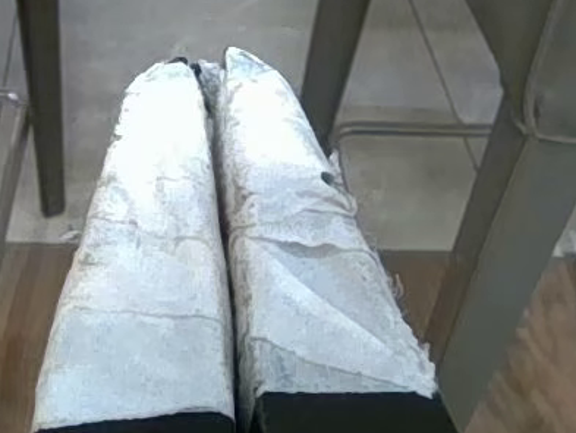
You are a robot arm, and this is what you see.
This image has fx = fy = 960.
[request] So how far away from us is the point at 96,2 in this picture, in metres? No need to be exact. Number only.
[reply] 1.4
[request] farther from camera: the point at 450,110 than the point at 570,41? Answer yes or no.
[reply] yes
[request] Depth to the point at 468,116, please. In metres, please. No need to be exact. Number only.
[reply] 1.3
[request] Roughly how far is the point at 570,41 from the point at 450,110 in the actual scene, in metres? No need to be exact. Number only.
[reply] 0.9
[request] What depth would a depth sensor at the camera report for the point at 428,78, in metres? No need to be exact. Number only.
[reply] 1.4
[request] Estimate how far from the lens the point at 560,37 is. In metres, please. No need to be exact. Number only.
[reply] 0.4
